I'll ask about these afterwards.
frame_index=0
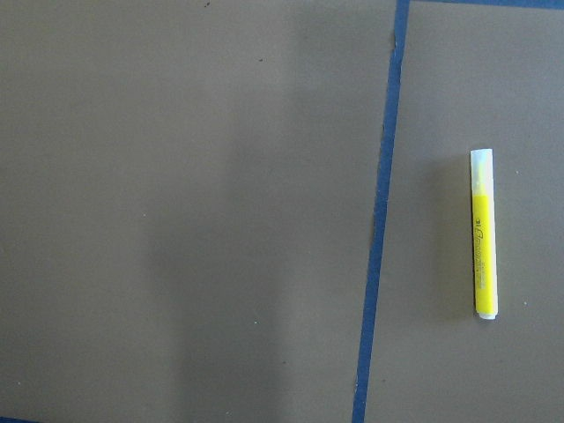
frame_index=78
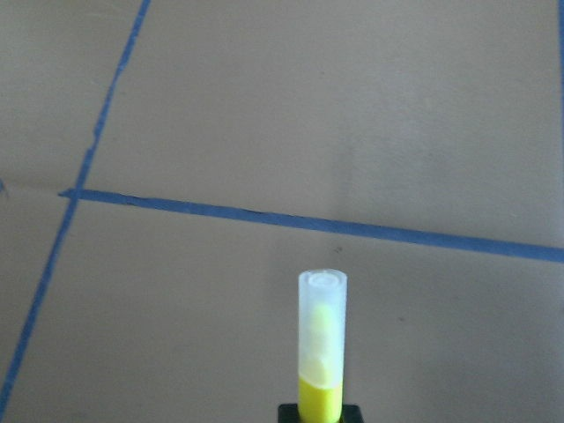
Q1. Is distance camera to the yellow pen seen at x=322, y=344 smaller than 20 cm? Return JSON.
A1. {"answer": true}

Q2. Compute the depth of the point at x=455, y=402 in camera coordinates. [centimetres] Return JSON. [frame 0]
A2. {"answer_cm": 33.1}

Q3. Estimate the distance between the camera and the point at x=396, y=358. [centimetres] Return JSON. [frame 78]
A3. {"answer_cm": 27.6}

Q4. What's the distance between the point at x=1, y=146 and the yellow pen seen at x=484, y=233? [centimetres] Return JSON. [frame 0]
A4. {"answer_cm": 41.3}

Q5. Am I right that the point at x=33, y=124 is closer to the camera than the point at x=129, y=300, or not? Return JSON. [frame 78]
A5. {"answer": false}

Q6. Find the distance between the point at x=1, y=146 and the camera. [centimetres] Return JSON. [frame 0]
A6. {"answer_cm": 35.7}

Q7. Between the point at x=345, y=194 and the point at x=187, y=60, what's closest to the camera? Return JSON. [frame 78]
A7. {"answer": "point at x=345, y=194"}

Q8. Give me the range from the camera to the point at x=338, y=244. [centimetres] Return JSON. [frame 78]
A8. {"answer_cm": 31.0}

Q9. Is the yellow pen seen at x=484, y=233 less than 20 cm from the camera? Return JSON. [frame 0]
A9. {"answer": false}

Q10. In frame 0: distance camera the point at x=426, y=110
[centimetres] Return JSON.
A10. {"answer_cm": 32.7}

